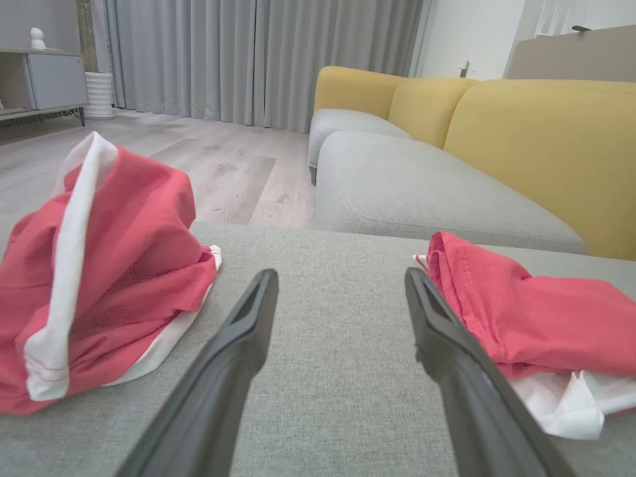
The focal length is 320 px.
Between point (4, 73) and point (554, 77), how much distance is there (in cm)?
284.8

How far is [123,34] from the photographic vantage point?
3.107 m

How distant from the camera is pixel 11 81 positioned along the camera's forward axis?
75.34 inches

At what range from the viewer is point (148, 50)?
316.6 cm

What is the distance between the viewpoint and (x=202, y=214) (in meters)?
1.315

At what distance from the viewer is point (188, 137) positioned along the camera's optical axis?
8.374 ft

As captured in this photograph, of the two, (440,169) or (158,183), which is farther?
(440,169)

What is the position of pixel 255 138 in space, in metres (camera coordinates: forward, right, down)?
(2.868, -0.535, -0.865)

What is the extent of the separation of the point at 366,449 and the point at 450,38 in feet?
9.316

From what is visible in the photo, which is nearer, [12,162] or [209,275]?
[209,275]

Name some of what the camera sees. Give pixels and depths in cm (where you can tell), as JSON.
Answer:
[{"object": "folded garment", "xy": [552, 318], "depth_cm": 22.1}, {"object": "crumpled garment", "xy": [88, 278]}]

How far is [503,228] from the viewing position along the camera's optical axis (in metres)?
0.626

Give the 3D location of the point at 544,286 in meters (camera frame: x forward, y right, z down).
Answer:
(0.250, 0.185, 0.039)

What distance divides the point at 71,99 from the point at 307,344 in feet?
9.136

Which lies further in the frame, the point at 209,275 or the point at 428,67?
the point at 428,67

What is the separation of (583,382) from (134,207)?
30.7 centimetres

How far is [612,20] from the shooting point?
127.5 cm

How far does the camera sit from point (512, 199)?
2.545ft
